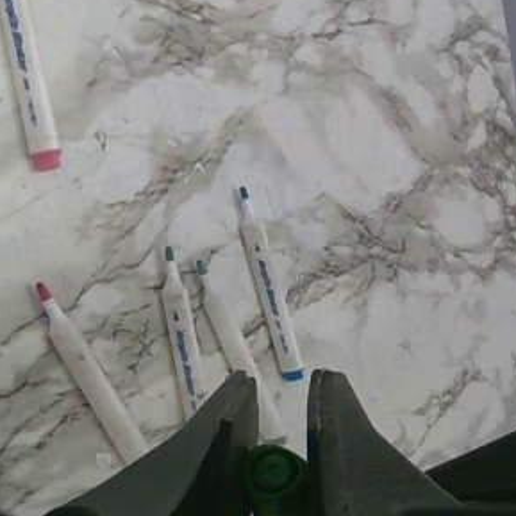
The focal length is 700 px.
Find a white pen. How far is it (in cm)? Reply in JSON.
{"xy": [272, 299], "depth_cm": 38.6}
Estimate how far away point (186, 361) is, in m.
0.339
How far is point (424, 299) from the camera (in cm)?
51.8
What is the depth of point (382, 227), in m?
0.482
